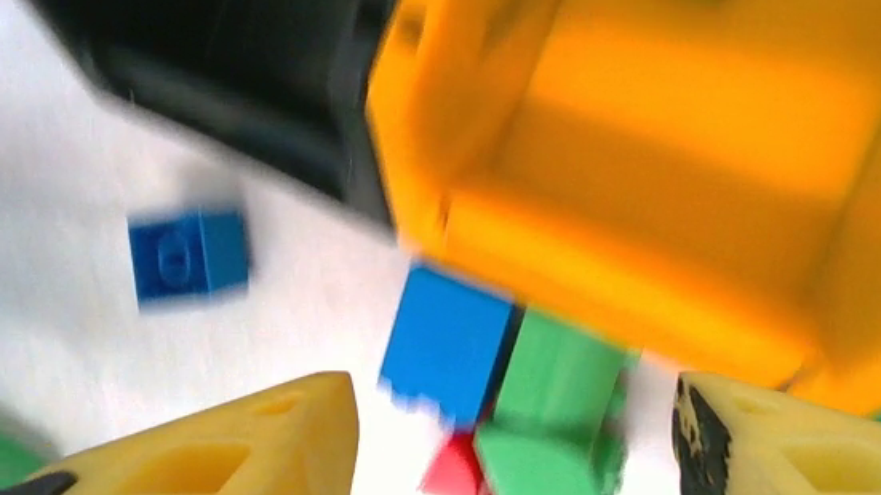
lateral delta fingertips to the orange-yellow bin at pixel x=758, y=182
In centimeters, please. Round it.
7 cm right

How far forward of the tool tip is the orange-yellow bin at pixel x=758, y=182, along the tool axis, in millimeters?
Roughly 93 mm

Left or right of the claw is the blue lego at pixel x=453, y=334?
Left

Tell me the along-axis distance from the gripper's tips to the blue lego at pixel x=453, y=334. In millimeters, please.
Roughly 70 mm

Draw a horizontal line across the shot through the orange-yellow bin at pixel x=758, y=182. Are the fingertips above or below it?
Below

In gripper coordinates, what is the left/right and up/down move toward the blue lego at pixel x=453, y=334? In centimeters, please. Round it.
2 cm left, then 5 cm down

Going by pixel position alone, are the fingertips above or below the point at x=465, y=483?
Above

